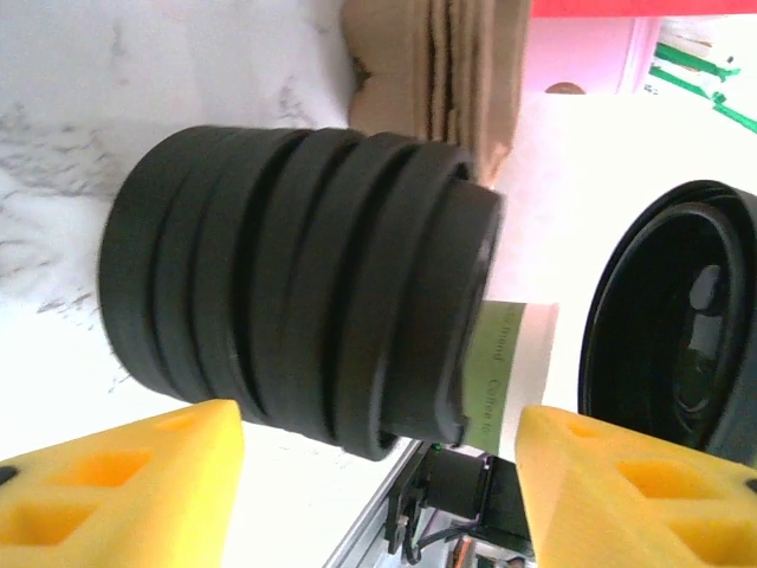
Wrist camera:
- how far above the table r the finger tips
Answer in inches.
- 3.1 inches
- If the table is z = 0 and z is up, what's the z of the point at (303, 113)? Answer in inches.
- 0.0 inches
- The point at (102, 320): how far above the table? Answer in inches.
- 0.0 inches
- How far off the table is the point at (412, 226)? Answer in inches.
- 3.0 inches
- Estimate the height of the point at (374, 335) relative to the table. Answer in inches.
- 2.9 inches
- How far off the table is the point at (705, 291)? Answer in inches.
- 5.7 inches
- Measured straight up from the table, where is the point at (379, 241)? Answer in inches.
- 2.8 inches
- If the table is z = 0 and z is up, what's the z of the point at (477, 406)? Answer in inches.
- 3.2 inches
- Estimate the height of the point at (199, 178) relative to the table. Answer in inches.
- 0.8 inches
